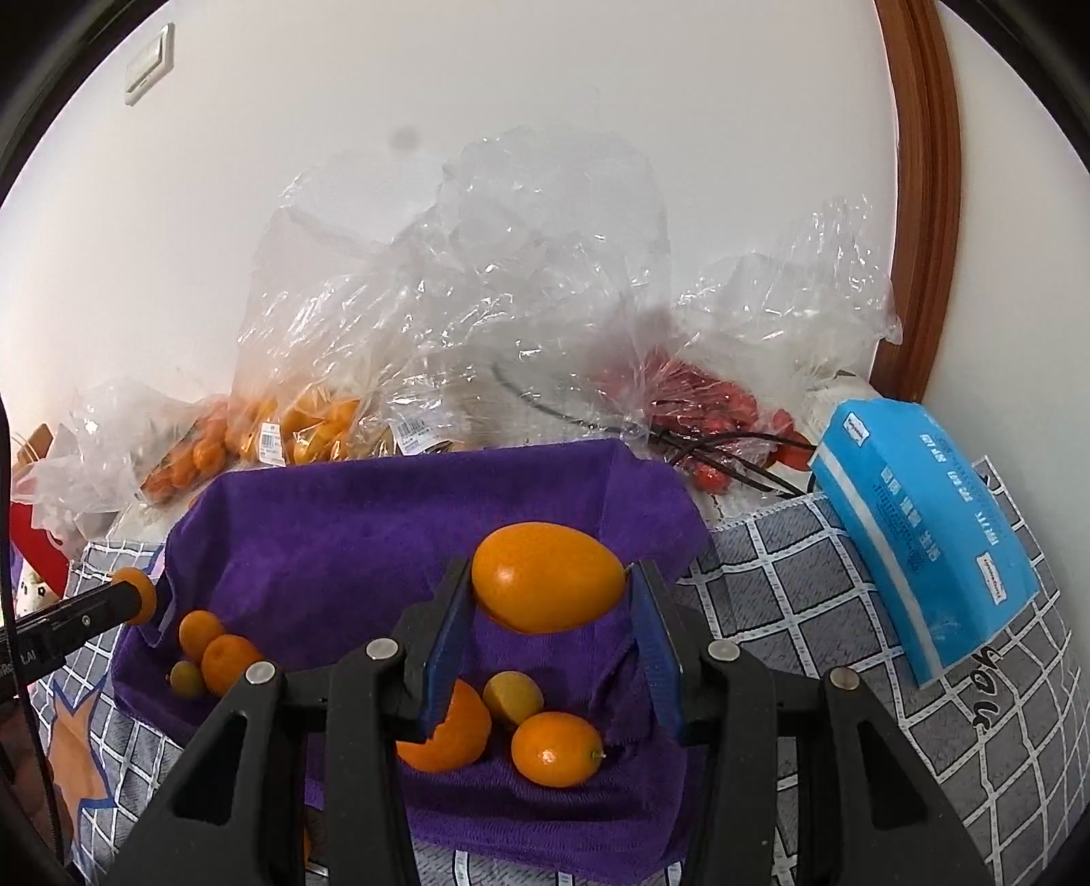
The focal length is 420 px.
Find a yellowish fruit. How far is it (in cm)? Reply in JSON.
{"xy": [512, 696], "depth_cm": 15.1}
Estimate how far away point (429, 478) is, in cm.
25.8
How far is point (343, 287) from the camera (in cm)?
28.6
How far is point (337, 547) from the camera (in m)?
0.247
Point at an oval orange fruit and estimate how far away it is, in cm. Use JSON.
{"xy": [539, 576], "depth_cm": 10.2}
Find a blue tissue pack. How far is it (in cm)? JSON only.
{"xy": [894, 484], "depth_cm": 15.5}
